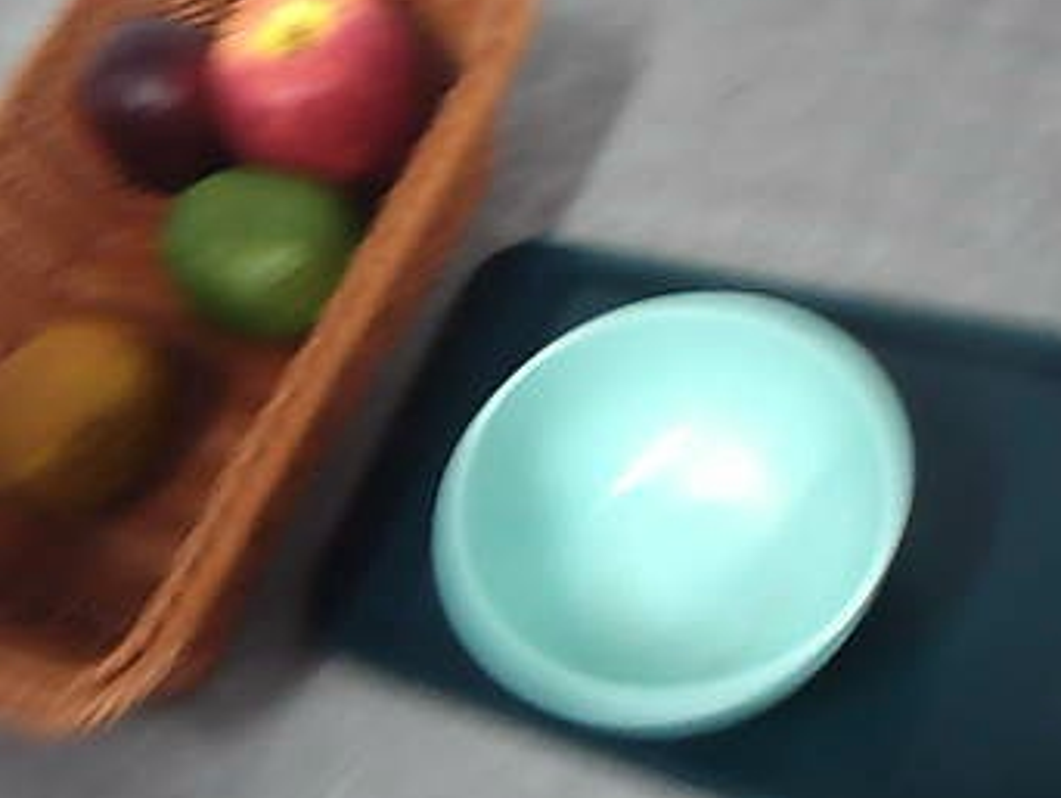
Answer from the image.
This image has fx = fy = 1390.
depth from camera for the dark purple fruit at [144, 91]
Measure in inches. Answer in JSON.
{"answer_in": 20}
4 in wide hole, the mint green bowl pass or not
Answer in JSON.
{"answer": false}
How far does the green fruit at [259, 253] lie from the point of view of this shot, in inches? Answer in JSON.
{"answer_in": 18}
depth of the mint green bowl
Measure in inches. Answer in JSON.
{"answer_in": 17}
